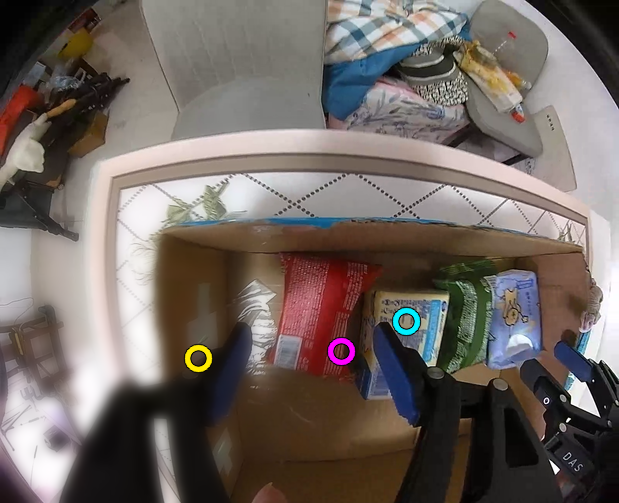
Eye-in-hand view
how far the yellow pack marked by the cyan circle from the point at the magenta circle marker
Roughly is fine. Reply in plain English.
Taking depth into account, the yellow pack marked by the cyan circle and the point at the magenta circle marker are 5 cm apart.
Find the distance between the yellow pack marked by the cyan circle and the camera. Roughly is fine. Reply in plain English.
The depth of the yellow pack marked by the cyan circle is 16 cm.
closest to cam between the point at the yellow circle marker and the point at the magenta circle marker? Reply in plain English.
Weighing the point at the yellow circle marker against the point at the magenta circle marker for camera distance, the nearer is the point at the yellow circle marker.
